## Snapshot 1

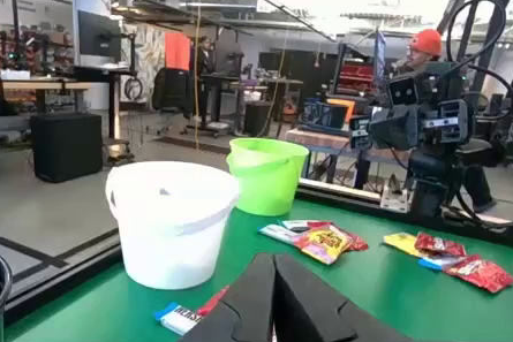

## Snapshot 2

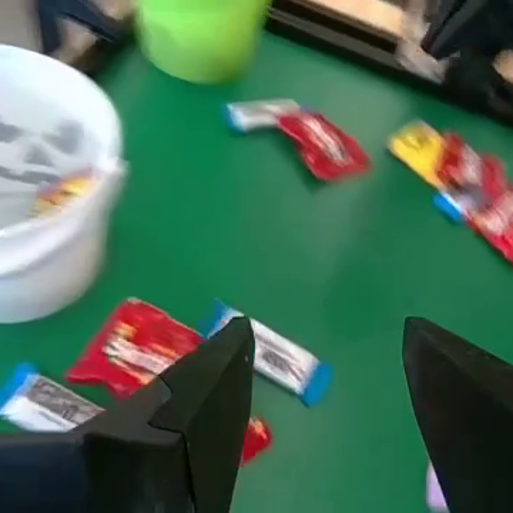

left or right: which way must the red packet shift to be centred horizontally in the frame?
left
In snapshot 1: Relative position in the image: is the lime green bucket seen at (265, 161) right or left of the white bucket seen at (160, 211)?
right
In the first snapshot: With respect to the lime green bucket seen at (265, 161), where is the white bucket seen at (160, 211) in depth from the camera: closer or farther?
closer
